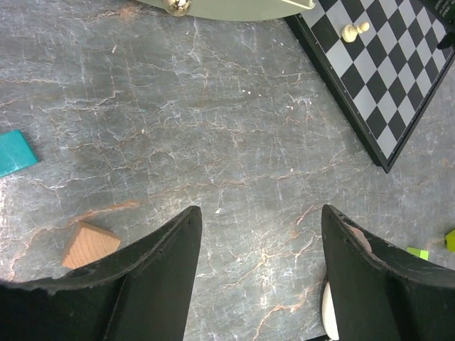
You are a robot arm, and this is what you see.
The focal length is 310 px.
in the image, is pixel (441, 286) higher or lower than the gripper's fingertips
Pixel (441, 286) is lower in the image.
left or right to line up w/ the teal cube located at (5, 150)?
It's left for the teal cube located at (5, 150).
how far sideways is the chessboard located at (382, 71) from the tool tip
Looks like 17.1 centimetres right.
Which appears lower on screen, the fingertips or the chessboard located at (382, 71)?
The fingertips are lower in the photo.
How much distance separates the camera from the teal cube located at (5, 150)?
Looks like 20.1 centimetres.
